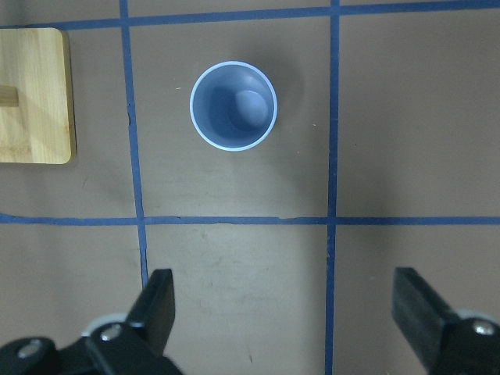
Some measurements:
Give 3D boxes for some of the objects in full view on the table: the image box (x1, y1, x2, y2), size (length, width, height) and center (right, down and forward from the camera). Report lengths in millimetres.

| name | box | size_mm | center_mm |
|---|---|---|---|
| blue cup | [190, 61, 277, 152] | [79, 76, 91] | [-11, -82, 380] |

